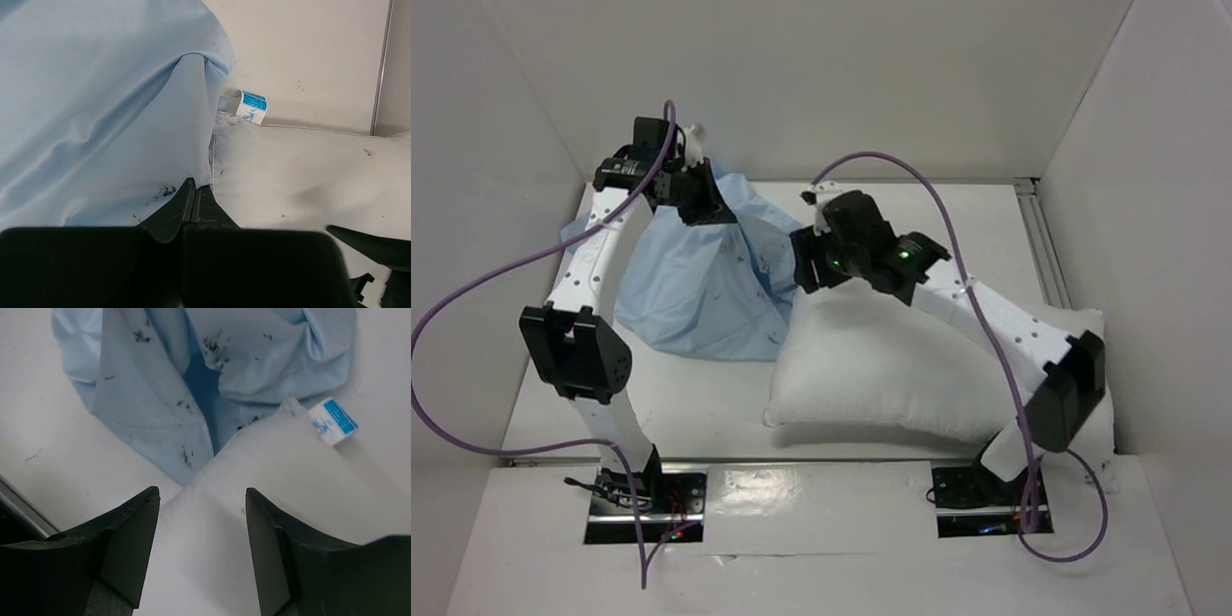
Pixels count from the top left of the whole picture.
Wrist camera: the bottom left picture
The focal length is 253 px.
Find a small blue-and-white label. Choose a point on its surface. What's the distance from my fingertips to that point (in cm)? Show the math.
Where the fingertips would meet: pixel (201, 492), depth ~ 14.9 cm
Small blue-and-white label: pixel (333, 421), depth ~ 28.3 cm
Forward = object depth - fingertip depth = 28.3 - 14.9 = 13.4 cm
Right of the fingertips ~ 14.4 cm
Down from the fingertips ~ -6.2 cm
Total distance = sqrt(forward**2 + right**2 + down**2) = sqrt(13.4**2 + 14.4**2 + (-6.2)**2) = 20.6 cm
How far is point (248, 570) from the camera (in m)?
0.21
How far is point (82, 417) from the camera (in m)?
0.43
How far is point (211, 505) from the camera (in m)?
0.23
